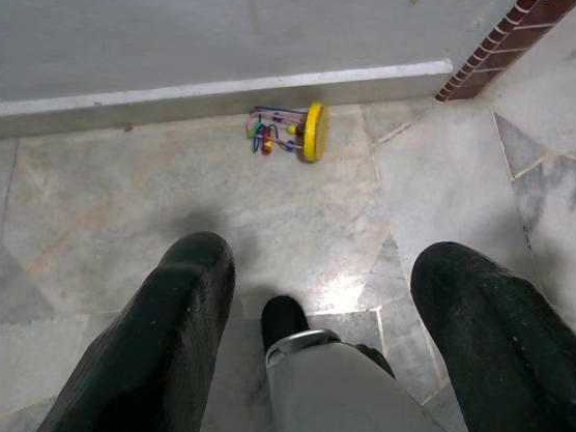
What's the camera depth reading for the spot at column 72, row 252? -> 65.9 centimeters.
Given the spot at column 535, row 211 and the spot at column 369, row 46, return the one farther from the camera. -> The spot at column 535, row 211.
How far off is the spot at column 54, row 117 from whoever took this picture? -> 62.0 centimeters.
Of the two, the spot at column 80, row 200 and the spot at column 358, row 62, which is closest to the camera? -> The spot at column 358, row 62.
What's the depth of the spot at column 61, row 285 in this frame? -> 65.3 centimeters.
